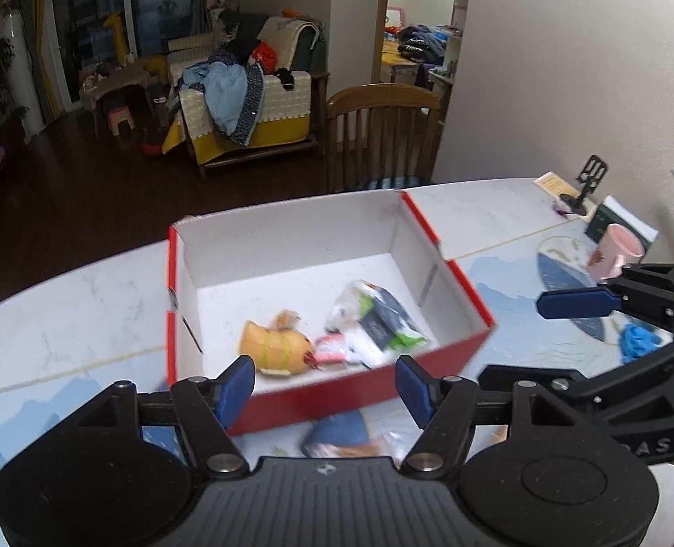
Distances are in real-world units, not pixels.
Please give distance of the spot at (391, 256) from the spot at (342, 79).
Roughly 178.7 centimetres
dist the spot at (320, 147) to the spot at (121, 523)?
Roughly 219.2 centimetres
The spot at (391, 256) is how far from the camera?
Roughly 48.3 centimetres
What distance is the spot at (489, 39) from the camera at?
Roughly 78.1 centimetres
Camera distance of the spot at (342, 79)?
Roughly 184.0 centimetres
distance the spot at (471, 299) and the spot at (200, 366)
Roughly 28.6 centimetres
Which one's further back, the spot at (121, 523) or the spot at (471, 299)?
The spot at (471, 299)
